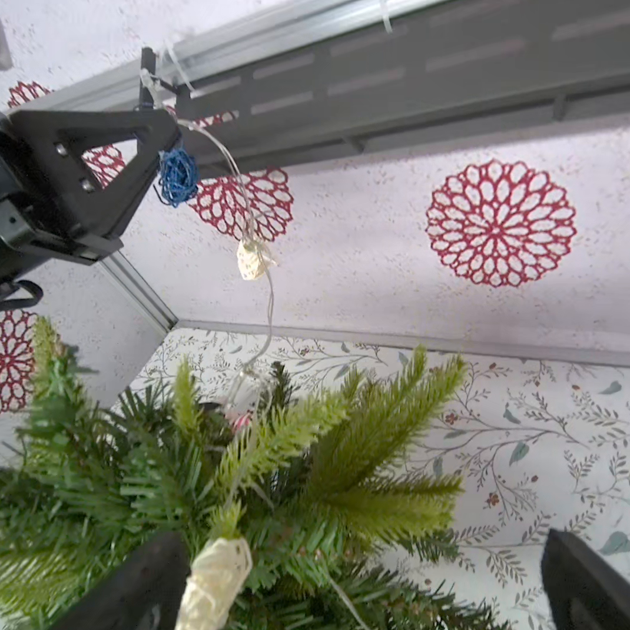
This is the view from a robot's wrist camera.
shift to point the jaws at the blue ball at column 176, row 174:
11.7 cm left, 6.0 cm up
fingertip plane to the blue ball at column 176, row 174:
19.2 cm
